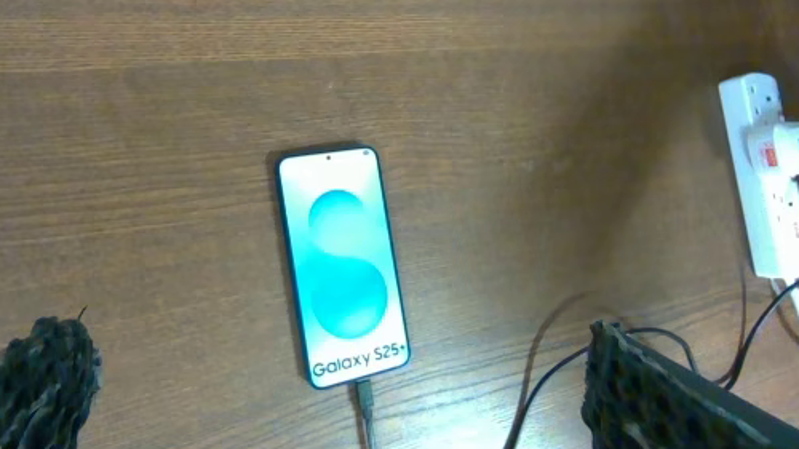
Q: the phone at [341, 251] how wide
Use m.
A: 0.073
